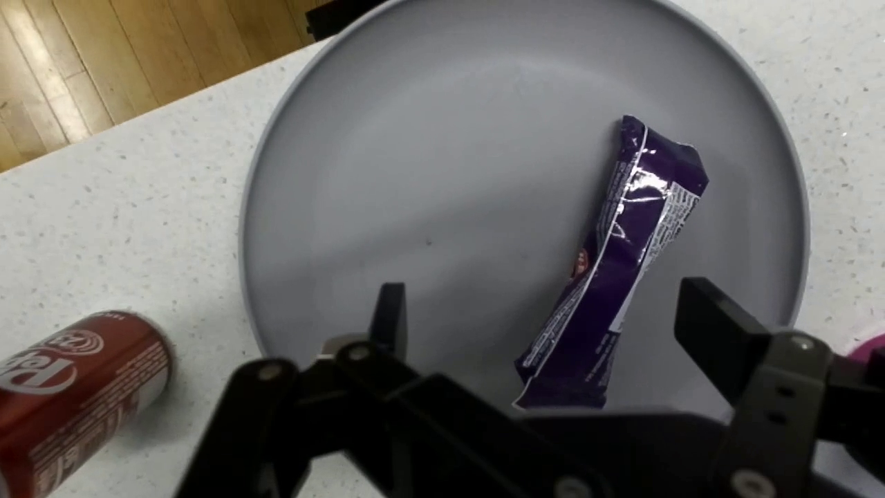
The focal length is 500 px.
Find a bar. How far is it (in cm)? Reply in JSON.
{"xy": [611, 270], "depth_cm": 21.7}
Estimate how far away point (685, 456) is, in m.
0.083
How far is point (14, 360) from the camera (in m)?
0.212
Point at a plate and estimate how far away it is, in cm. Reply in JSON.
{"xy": [428, 138], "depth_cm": 24.0}
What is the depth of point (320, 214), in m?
0.250
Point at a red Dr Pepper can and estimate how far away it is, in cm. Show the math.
Pixel: (75, 393)
Edge pixels: (23, 351), (105, 442)
Size in the image = √((105 − 23)² + (442 − 351)²) = 122 px
True size ≈ 5.3 cm
Distance = focal length × true size ÷ size in the image = 500 × 5.3 ÷ 122 = 21.7 cm
